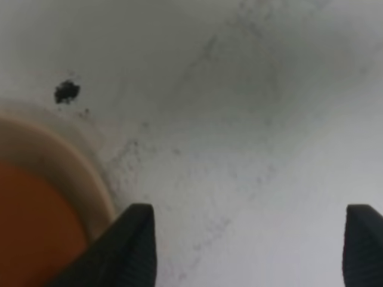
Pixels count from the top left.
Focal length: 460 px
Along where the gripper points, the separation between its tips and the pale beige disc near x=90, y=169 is 8.3 cm.
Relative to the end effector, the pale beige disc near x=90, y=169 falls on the left.
